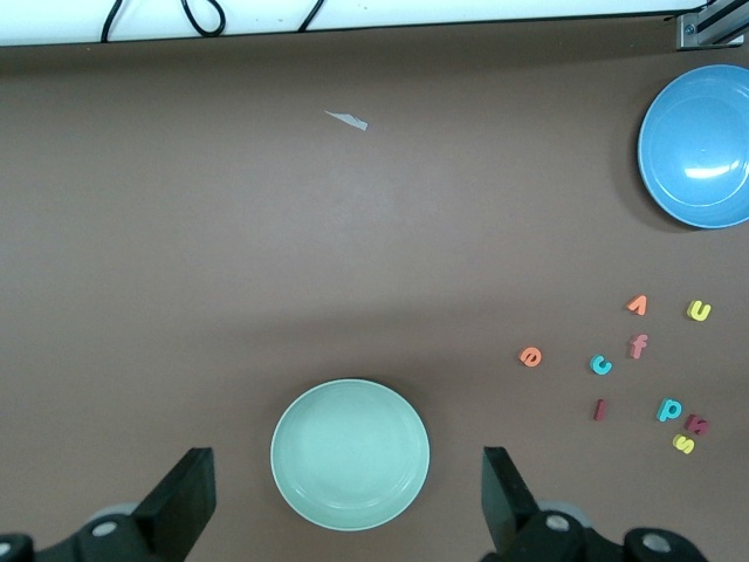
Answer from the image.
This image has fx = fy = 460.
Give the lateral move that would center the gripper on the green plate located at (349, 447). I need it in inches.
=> Left 1.1 inches.
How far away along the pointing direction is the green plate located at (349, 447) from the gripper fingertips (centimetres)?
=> Approx. 40.3 centimetres.
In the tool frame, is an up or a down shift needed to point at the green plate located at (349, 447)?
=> Down.
